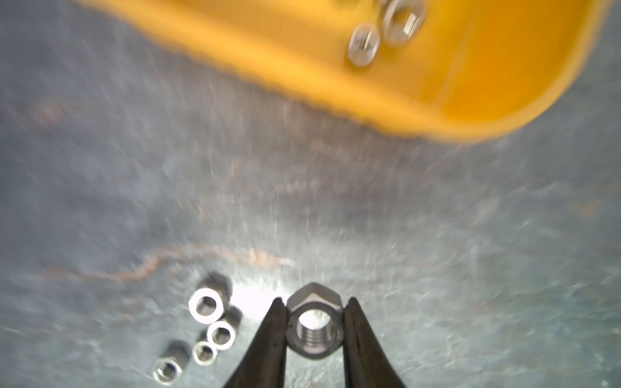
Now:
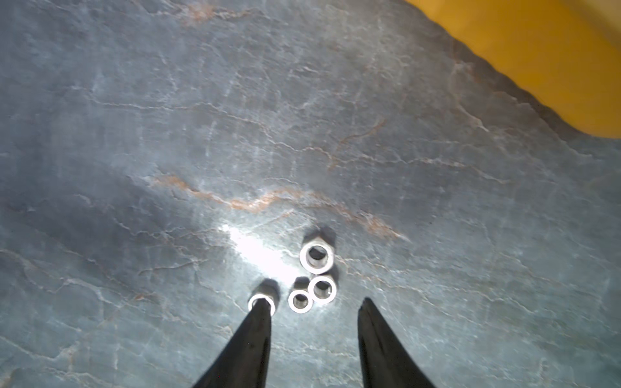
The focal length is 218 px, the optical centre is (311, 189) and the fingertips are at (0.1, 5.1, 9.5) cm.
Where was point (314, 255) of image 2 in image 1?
[210, 303]
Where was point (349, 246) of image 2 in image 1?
[241, 284]
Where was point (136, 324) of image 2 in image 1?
out of view
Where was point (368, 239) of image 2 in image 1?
[257, 272]
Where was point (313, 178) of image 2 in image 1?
[190, 231]
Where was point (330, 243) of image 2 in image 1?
[220, 287]
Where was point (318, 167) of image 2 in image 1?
[191, 219]
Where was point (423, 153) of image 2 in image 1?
[281, 182]
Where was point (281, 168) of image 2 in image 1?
[158, 230]
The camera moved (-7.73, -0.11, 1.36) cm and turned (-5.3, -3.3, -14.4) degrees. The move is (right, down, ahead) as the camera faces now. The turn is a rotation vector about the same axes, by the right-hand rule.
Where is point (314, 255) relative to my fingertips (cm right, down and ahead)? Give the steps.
Same point in image 1: (210, 303)
Lens distortion: small
Without the rotation = (210, 303) rotated by (5.3, 3.3, 14.4) degrees = (207, 251)
Shift in x = 207 - 314 = -107 px
Pixels from centre = 207 - 311 = -104 px
Depth = (focal length * move right - pixels from centre * move ahead) / shift = (218 * (-7.73) - (-104) * 1.36) / (-107) = (-1685.14 - (-141.44)) / (-107) = -1543.7 / (-107) = 14.4 cm
Right of the camera ≈ 0.2 cm
Down from the camera ≈ 4.1 cm
From the fingertips = (right, down, depth) - fingertips = (0.2, 4.1, 14.4) - (0.1, 5.1, 9.5) = (0.1, -1.0, 4.9) cm
Between the fingers? no
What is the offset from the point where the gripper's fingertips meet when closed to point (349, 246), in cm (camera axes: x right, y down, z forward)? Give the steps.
Same point in image 1: (241, 284)
Lens distortion: small
Without the rotation = (241, 284) rotated by (5.3, 3.3, 14.4) degrees = (239, 242)
Shift in x = 239 - 349 = -110 px
Pixels from centre = 239 - 311 = -72 px
Depth = (focal length * move right - pixels from centre * move ahead) / shift = (218 * (-7.73) - (-72) * 1.36) / (-110) = (-1685.14 - (-97.92)) / (-110) = -1587.22 / (-110) = 14.4 cm
Right of the camera ≈ 2.6 cm
Down from the camera ≈ 3.6 cm
From the fingertips = (right, down, depth) - fingertips = (2.6, 3.6, 14.4) - (0.1, 5.1, 9.5) = (2.5, -1.5, 4.9) cm
Between the fingers? no
